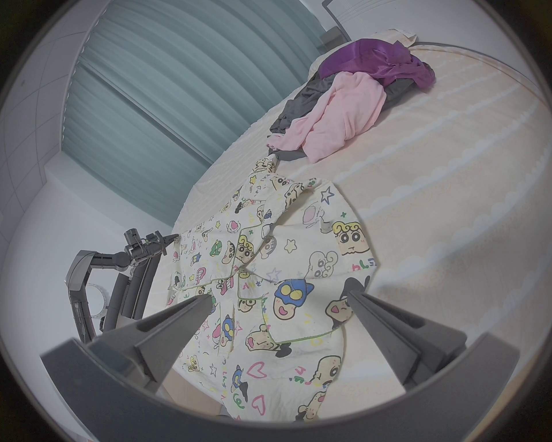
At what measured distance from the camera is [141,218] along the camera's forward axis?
6.407ft

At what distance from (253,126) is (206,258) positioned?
0.98 metres

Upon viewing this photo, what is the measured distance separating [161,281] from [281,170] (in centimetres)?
82.4

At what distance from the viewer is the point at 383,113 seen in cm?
21.5

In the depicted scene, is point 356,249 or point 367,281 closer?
point 367,281

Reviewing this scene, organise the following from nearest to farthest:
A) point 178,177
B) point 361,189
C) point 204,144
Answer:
point 361,189 < point 204,144 < point 178,177

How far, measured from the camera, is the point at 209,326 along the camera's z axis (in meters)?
0.23

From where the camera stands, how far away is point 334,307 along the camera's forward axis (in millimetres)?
121

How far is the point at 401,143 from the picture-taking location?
16.5cm

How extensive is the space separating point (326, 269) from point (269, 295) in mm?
75

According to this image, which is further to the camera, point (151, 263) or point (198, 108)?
point (151, 263)

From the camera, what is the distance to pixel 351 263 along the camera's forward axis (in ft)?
0.46

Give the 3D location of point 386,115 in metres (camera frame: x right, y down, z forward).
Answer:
(0.214, -0.204, 0.208)

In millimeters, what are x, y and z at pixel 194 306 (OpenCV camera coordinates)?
(-47, 49, 72)

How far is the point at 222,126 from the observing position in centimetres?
129.2

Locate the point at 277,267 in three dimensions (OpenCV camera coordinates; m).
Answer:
(0.002, 0.068, 0.212)

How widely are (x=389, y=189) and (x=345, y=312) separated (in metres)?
0.15

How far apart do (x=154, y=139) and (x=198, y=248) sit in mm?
1707

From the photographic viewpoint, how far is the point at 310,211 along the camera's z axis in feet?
0.72

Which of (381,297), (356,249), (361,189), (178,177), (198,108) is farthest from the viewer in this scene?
(178,177)

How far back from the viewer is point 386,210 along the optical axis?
0.15m

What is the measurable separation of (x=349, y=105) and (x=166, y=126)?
5.913 ft

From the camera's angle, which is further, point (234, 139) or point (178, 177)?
point (178, 177)
